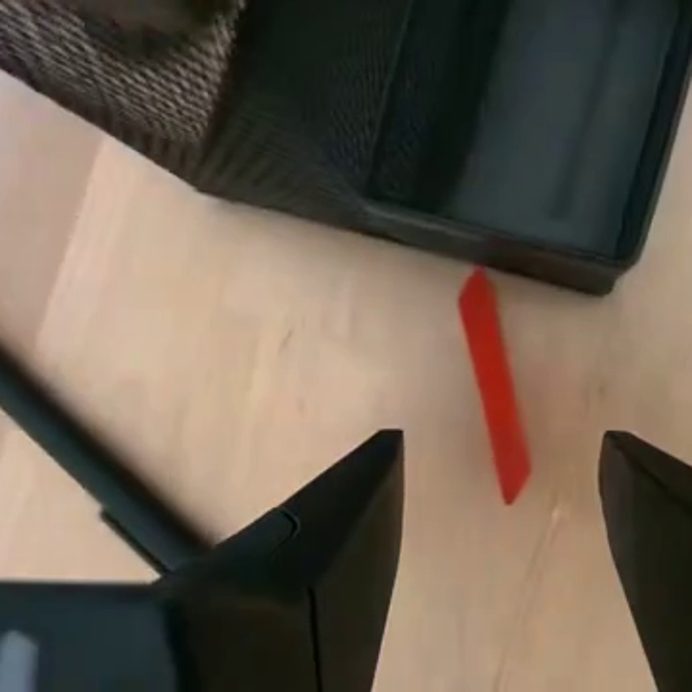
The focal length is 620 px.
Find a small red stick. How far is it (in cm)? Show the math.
Pixel: (493, 385)
Endpoints: (470, 275), (518, 497)
Apparent size = √((518 − 470)² + (497 − 275)²) = 227 px
Actual size ≈ 5.4 cm
Distance = focal length × actual size ÷ apparent size = 620 × 5.4 ÷ 227 = 14.7 cm
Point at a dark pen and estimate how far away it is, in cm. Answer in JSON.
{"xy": [0, 393], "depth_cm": 16.1}
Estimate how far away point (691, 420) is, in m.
0.141
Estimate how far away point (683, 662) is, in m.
0.075
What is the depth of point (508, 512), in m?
0.146
